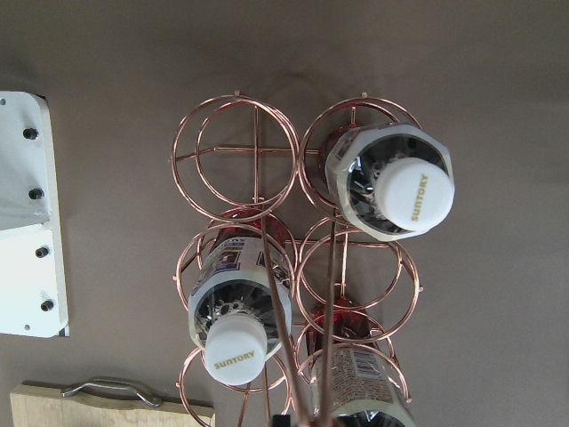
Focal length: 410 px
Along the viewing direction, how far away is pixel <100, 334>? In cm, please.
About 45 centimeters

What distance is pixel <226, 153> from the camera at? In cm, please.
About 39 centimeters

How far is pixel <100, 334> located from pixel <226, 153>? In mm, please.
About 244 millimeters

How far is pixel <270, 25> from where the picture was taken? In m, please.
About 0.37 meters

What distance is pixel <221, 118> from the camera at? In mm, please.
About 388 millimeters

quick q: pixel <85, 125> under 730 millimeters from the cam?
Yes

